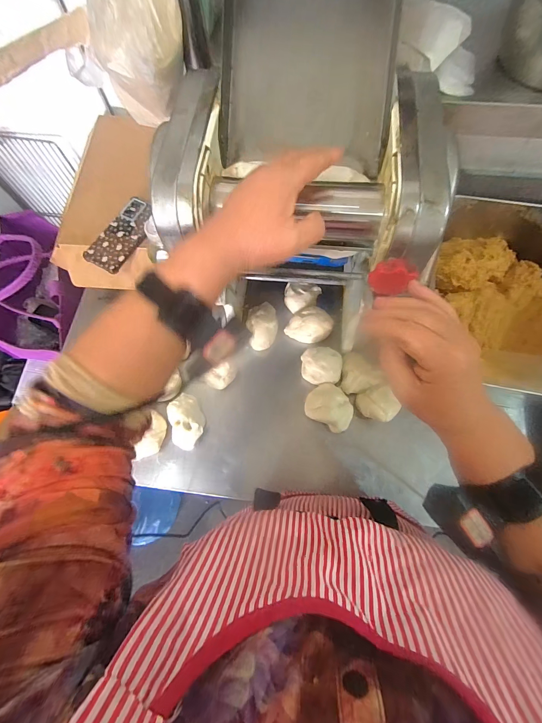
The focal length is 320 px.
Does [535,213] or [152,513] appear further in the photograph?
[152,513]

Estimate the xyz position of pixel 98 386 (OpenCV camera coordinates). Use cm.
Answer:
(-12.9, 1.9, 23.7)

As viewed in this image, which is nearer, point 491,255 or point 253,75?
point 253,75

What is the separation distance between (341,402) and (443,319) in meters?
0.307

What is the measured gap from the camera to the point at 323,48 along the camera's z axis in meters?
0.357

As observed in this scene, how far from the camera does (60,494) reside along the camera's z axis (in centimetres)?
20.1

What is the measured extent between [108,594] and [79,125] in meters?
1.108

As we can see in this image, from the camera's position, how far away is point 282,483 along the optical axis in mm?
571

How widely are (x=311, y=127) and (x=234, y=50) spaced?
0.407 ft

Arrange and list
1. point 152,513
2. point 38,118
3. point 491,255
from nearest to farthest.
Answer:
point 491,255, point 38,118, point 152,513

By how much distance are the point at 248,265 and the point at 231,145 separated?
207mm

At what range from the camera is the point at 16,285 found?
2.146 feet

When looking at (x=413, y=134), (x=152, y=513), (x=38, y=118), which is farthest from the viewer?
(x=152, y=513)

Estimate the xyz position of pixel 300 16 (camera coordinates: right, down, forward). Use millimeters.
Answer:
(34, -395, 361)

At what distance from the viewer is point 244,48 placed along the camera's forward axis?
36.5cm

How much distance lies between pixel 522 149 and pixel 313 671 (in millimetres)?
1021

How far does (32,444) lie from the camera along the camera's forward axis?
8.58 inches

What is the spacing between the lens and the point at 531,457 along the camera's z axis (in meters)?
0.254

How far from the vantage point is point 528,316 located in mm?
560

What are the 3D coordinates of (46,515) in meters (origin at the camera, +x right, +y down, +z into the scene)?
(-0.136, 0.093, 0.192)

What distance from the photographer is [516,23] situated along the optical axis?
395 mm

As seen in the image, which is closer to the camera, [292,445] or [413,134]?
[413,134]

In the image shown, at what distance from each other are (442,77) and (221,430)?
2.041 ft
